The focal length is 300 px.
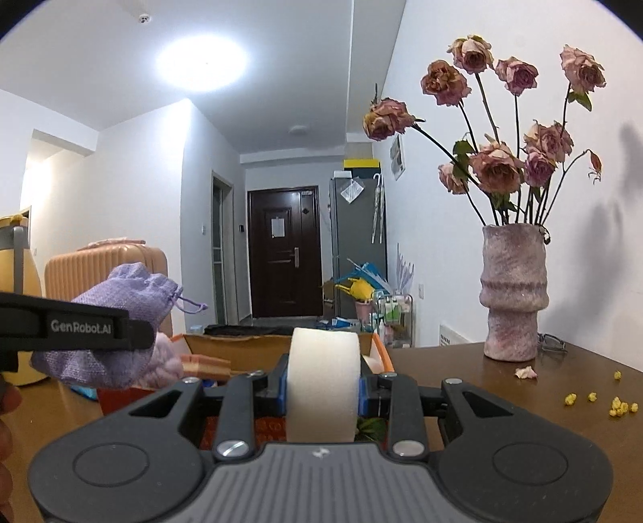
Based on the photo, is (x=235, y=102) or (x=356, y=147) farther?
(x=356, y=147)

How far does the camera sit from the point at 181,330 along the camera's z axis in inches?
107.40

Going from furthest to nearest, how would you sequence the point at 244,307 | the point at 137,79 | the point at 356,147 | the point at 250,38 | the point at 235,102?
1. the point at 244,307
2. the point at 356,147
3. the point at 235,102
4. the point at 137,79
5. the point at 250,38

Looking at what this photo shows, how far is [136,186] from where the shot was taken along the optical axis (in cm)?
252.8

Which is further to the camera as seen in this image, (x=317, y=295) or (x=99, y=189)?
(x=317, y=295)

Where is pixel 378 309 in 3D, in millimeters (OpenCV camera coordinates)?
(388, 138, 2070)

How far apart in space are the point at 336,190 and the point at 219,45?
185.8 centimetres

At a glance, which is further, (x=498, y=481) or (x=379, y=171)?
(x=379, y=171)

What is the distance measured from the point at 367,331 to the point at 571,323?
1.989m

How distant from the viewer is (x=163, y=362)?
269 millimetres

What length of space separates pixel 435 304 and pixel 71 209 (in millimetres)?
3912

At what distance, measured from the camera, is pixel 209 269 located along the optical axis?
10.979ft

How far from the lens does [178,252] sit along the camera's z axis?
259.5 cm

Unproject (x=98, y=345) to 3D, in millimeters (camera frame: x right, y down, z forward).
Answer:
(-92, 23, 96)

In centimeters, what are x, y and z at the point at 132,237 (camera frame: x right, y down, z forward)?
(-193.6, -53.1, 257.2)

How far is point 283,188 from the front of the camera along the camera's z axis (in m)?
4.661

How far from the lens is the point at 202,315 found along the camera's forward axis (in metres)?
3.150

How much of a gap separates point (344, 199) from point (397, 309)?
1504mm

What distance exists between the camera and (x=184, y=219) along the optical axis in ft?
8.770

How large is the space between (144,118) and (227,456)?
365.1 centimetres

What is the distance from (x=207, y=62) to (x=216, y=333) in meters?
2.317

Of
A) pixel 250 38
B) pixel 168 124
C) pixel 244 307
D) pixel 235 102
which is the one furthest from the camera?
pixel 244 307

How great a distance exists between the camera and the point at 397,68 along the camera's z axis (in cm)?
174.0
